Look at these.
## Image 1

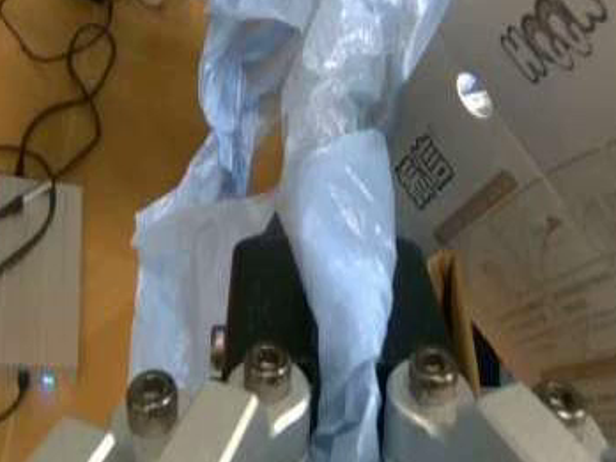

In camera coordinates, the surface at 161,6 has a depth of 128.7 centimetres.
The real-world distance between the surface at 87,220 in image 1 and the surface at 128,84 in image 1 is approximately 27.6 centimetres.
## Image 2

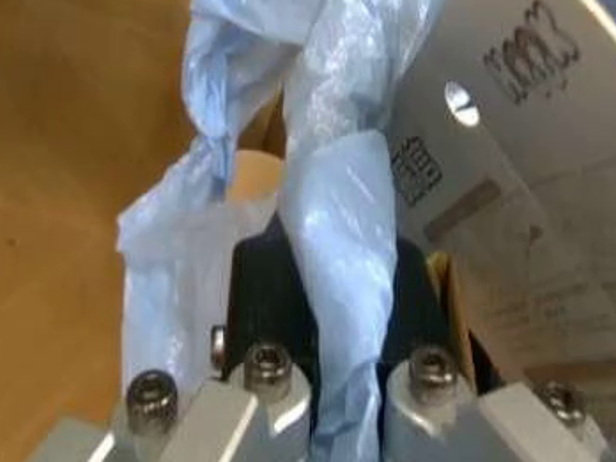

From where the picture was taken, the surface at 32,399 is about 78.2 centimetres away.
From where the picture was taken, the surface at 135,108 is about 108.0 centimetres away.
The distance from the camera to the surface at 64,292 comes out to 86.7 centimetres.
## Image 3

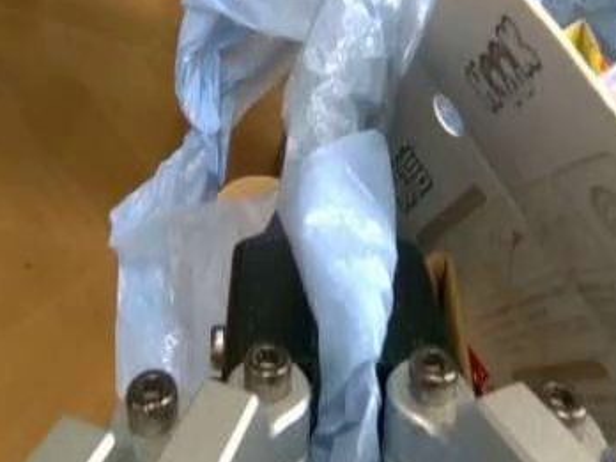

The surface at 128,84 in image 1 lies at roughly 114.2 centimetres from the camera.
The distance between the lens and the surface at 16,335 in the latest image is 82.6 centimetres.
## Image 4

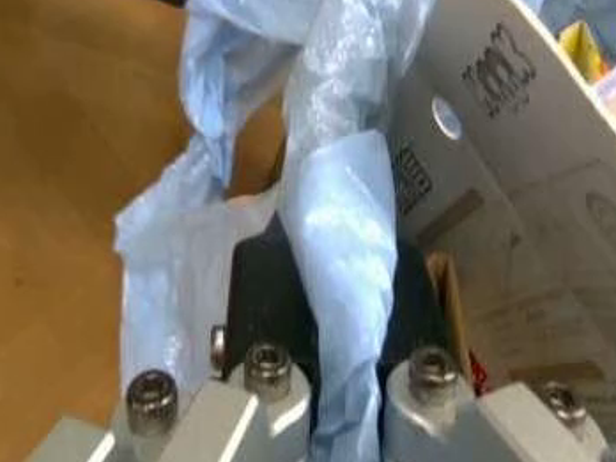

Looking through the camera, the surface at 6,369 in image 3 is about 80.0 centimetres away.
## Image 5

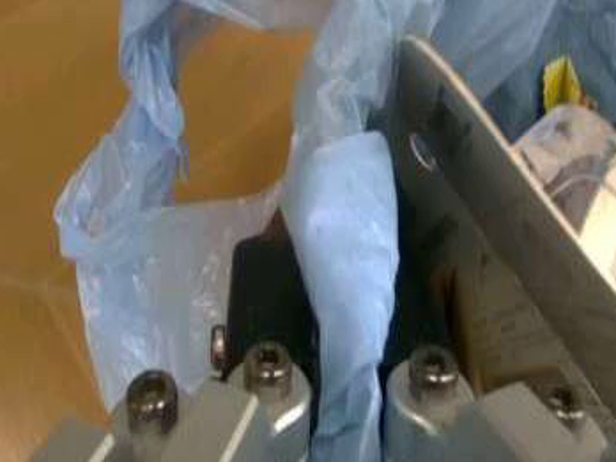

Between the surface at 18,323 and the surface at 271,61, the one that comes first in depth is the surface at 18,323.
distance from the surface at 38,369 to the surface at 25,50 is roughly 16.2 centimetres
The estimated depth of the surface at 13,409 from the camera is 28.8 centimetres.
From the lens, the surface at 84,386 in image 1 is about 83.9 centimetres away.
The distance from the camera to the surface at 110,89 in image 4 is 113.2 centimetres.
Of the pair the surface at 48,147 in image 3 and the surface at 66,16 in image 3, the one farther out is the surface at 66,16 in image 3.
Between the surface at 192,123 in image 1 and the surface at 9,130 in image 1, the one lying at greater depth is the surface at 192,123 in image 1.
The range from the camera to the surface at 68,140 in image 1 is 101.5 centimetres.
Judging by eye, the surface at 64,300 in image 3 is 88.2 centimetres from the camera.
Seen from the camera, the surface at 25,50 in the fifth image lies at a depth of 36.1 centimetres.
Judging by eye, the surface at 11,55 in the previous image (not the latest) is 106.0 centimetres from the camera.
